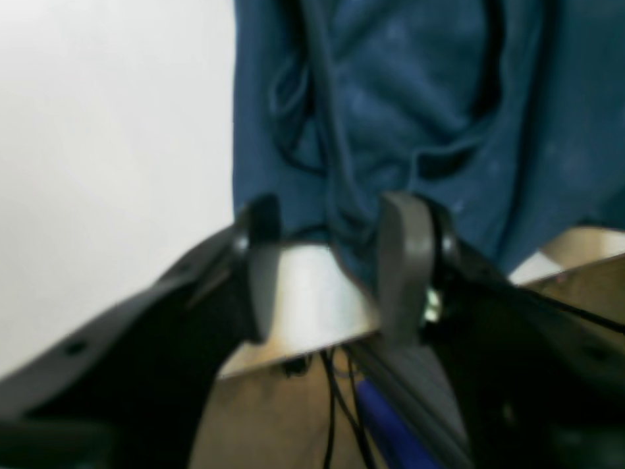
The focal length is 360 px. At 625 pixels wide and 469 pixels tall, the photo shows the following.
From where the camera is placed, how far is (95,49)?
4.71 inches

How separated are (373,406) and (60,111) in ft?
1.139

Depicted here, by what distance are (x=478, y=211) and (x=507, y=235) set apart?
0.061 ft

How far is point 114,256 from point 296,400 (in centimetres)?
102.9

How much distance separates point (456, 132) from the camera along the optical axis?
0.142 metres

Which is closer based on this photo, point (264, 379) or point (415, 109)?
point (415, 109)

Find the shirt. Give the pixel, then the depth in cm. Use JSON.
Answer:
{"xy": [466, 114], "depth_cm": 14.3}

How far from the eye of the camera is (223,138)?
13.8cm

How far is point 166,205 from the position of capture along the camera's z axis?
13.8cm

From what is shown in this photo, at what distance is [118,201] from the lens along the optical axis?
0.132 m

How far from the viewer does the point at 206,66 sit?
0.429 feet

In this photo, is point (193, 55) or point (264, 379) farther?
point (264, 379)

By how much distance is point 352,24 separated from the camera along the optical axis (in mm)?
123

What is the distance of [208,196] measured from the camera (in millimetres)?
141

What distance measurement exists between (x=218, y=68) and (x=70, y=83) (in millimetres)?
47

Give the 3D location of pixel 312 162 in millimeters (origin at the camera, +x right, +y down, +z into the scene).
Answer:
(0, -28, 142)

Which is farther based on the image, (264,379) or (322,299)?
(264,379)

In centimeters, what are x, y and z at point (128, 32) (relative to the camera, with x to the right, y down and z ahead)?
(-6.0, -6.6, 12.1)
